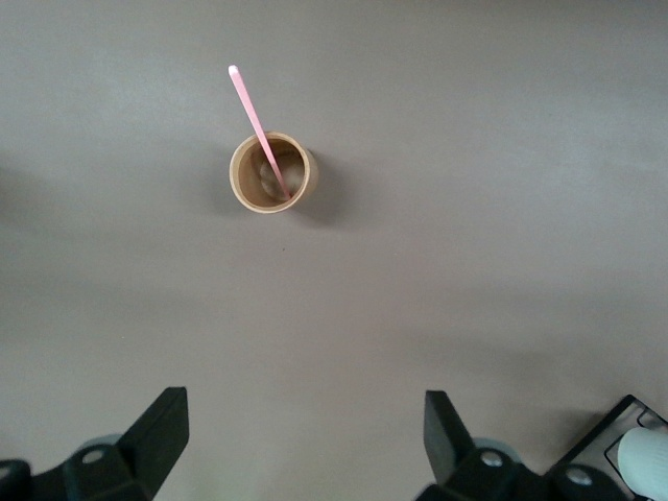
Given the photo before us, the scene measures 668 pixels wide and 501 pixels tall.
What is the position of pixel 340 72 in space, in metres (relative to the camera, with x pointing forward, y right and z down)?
(0.507, 0.005, -0.226)

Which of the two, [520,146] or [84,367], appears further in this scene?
[84,367]

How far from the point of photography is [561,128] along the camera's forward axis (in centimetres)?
51.1

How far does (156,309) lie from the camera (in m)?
0.575

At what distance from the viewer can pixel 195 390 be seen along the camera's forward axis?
1.959ft

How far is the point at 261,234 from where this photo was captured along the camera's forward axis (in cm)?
54.9

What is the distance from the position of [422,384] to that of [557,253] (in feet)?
0.859

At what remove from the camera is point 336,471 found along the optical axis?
615 millimetres

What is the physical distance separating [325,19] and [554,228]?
1.311 ft

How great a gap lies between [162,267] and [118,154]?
0.161m

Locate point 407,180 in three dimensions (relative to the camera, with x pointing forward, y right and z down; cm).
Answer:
(52.9, 9.3, -9.4)

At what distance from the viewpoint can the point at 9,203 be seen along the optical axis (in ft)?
1.810

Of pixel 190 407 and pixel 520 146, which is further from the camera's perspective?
pixel 190 407

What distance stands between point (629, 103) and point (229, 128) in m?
0.510

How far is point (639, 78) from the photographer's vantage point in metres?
0.497

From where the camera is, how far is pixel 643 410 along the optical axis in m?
0.576

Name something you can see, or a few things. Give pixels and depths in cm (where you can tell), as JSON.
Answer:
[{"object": "tan cup", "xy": [267, 173]}, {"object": "chopstick", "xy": [254, 117], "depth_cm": 37.1}]
